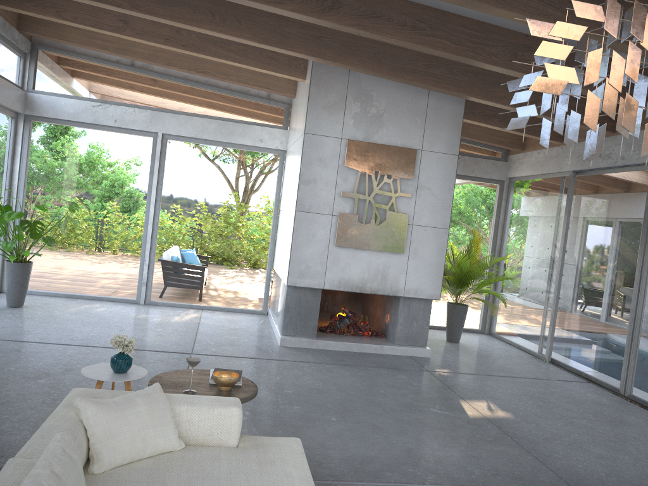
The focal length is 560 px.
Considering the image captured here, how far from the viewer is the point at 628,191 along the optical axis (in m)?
6.90

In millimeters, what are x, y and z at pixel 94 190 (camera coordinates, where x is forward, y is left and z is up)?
(8609, 3519, 811)

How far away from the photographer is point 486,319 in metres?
9.78

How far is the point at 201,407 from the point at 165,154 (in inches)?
246

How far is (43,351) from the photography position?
18.4ft

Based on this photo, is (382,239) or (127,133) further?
(127,133)

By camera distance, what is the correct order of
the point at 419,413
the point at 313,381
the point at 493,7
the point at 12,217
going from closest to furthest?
the point at 493,7
the point at 419,413
the point at 313,381
the point at 12,217

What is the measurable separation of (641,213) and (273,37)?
15.6ft

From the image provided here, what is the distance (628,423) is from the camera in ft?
18.1

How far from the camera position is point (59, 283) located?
860cm

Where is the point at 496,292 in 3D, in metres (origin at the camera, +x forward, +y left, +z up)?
(8.70, -2.67, -0.77)

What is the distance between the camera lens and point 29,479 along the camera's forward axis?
6.08 ft

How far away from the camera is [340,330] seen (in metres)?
7.68

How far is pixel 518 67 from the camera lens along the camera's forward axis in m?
5.49

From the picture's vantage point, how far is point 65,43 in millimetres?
7981

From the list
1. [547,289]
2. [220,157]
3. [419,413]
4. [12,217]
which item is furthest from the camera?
[220,157]

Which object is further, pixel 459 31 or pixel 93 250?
pixel 93 250

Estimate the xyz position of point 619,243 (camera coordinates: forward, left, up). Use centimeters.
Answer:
(695, -366, 0)

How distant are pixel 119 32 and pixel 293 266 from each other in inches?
143

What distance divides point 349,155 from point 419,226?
1301 mm

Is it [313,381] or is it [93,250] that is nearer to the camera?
[313,381]

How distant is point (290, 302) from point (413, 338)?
5.69ft

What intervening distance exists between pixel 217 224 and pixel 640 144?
5.97m
